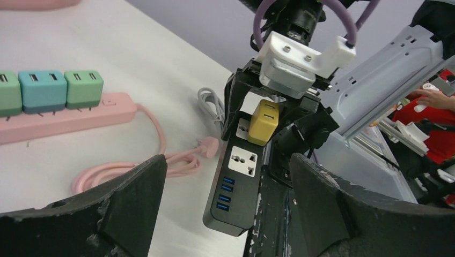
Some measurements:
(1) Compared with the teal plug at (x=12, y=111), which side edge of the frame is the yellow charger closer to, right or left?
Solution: right
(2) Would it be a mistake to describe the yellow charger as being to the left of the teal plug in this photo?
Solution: yes
